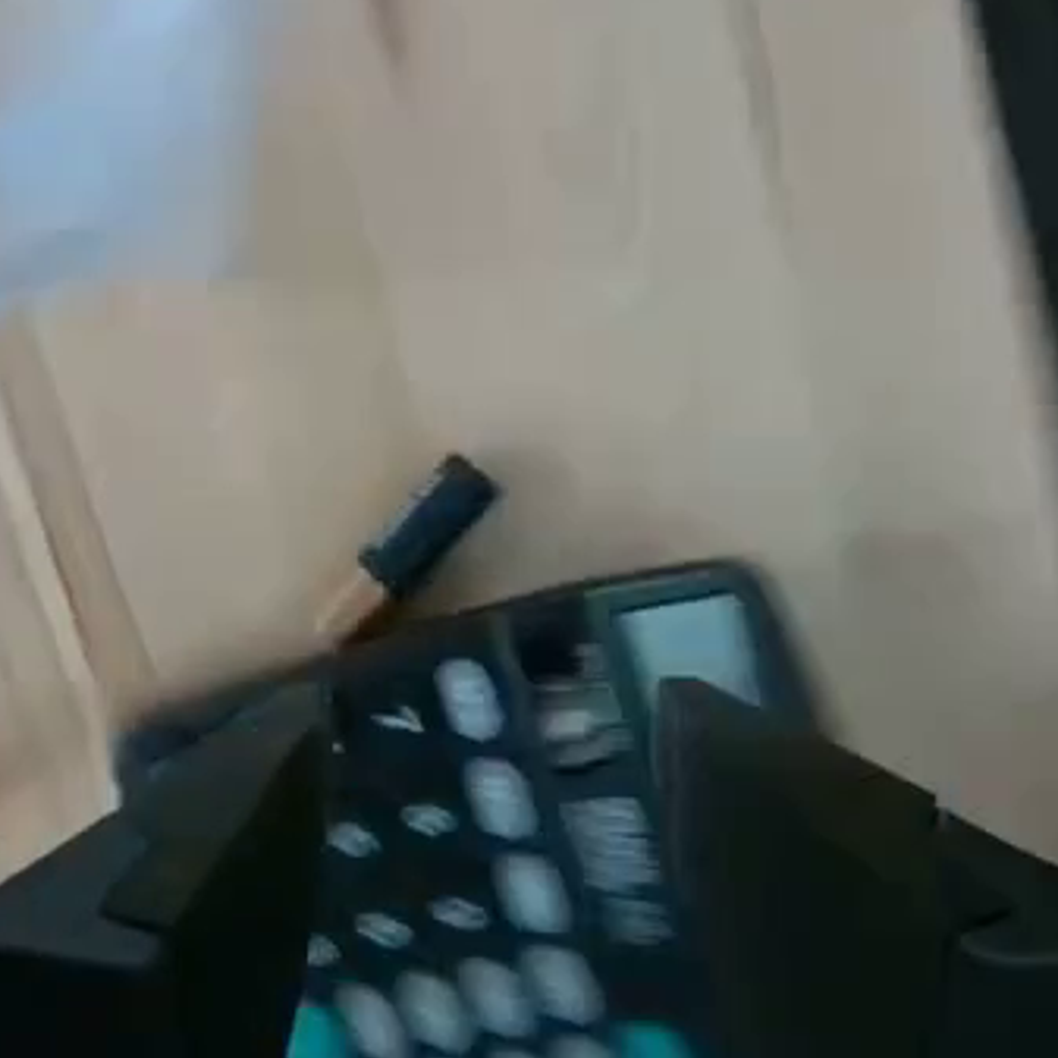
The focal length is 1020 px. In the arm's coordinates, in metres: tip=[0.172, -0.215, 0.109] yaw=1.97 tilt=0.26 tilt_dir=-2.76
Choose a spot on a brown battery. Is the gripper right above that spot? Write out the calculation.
Brown battery: at (415, 535)
Where the gripper would land: (458, 584)
Offset right in the picture ≈ -0.010 m
Offset up in the picture ≈ 0.013 m
Picture right, in the arm's axes = (cos(yaw), sin(yaw)) = (cos(1.97), sin(1.97)) = (-0.389, 0.921)
Picture up, in the arm's axes = (-sin(yaw), cos(yaw)) = (-0.921, -0.389)
Move = offset right × picture right + offset up × picture up = -0.010 × (-0.389, 0.921) + 0.013 × (-0.921, -0.389) = (-0.008, -0.014) m
New position = tip + move = (0.172, -0.215) + (-0.008, -0.014) = (0.164, -0.229) m
Length of the move = √((-0.008)² + (-0.014)²) = 0.016 m
Lined up (within 0.02 m)? 0.016 < 0.02, so yes
